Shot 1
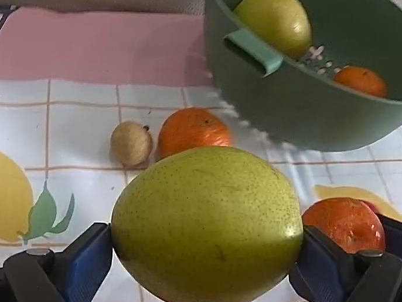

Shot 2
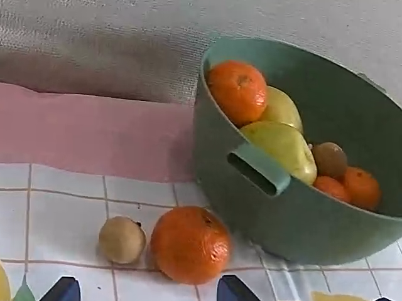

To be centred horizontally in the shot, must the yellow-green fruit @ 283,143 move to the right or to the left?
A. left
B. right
A. left
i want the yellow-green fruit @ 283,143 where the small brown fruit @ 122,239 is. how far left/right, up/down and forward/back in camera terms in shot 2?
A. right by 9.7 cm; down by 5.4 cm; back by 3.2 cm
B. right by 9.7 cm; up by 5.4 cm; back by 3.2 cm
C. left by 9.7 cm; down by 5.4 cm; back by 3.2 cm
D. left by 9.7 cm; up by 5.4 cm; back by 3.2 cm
C. left by 9.7 cm; down by 5.4 cm; back by 3.2 cm
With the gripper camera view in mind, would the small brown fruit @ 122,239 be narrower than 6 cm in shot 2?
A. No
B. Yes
B. Yes
